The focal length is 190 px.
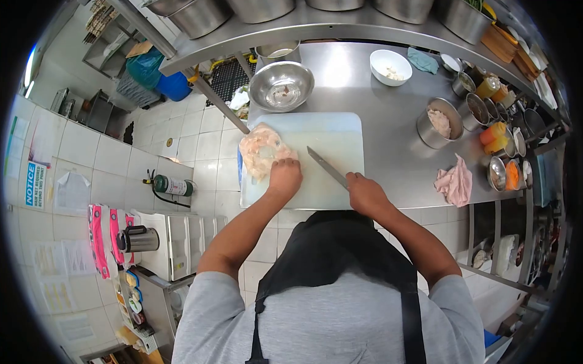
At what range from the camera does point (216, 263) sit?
32.2cm

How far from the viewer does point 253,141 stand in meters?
0.632

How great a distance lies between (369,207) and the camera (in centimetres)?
40.8

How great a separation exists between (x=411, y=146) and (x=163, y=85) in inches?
94.34

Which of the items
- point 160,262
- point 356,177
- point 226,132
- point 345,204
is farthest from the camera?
point 226,132

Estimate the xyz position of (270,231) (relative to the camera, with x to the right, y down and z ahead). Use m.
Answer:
(-0.189, 0.438, 1.637)

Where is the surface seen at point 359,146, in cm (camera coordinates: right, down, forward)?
(22.7, -11.6, 58.9)

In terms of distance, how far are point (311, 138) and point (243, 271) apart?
1330 mm

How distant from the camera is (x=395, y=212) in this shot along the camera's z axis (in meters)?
0.396

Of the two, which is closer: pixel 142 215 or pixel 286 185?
pixel 286 185

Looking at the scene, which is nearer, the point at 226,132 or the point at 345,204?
the point at 345,204

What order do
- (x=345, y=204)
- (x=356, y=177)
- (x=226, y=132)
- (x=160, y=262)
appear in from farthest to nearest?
(x=226, y=132)
(x=160, y=262)
(x=345, y=204)
(x=356, y=177)

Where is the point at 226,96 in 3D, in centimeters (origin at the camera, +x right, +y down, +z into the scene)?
(-68.2, -90.3, 175.8)

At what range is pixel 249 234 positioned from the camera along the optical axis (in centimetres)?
39.5

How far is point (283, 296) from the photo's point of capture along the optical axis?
0.736 feet

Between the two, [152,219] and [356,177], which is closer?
[356,177]

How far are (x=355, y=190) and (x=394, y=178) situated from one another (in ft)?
0.834

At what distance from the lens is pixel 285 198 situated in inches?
19.91

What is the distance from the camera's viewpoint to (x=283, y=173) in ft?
1.700

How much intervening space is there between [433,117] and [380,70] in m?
0.292

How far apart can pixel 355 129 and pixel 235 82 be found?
1.696 metres

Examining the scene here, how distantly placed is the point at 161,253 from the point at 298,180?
36.15 inches

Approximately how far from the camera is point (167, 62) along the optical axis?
261 mm
